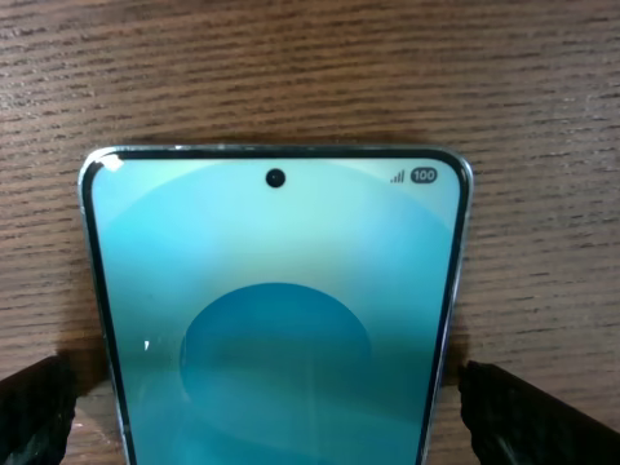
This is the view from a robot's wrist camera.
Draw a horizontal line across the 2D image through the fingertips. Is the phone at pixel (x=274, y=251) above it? yes
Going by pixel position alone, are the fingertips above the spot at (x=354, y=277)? no
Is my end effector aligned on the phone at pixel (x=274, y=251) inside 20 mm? no
